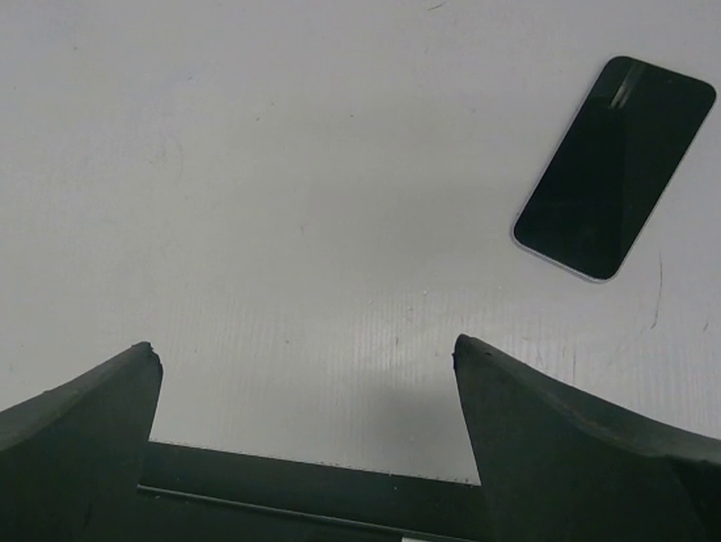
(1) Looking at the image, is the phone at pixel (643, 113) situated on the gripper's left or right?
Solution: right
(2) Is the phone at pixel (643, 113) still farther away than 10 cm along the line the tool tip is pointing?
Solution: yes
